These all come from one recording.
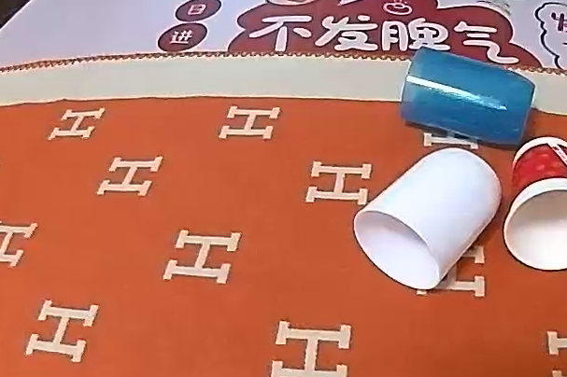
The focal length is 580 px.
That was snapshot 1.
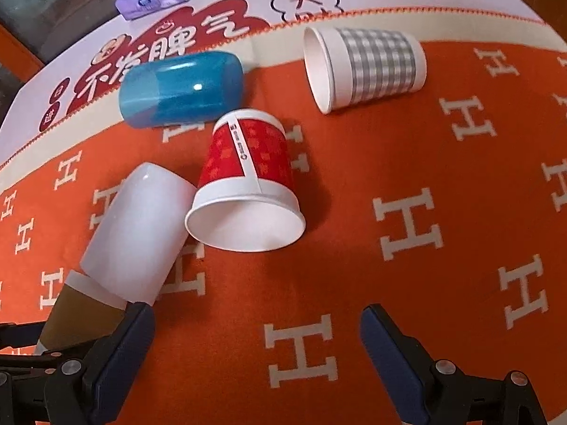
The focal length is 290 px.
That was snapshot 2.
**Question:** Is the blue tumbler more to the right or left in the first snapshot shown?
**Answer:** Right

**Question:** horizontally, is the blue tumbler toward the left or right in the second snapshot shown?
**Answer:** Left

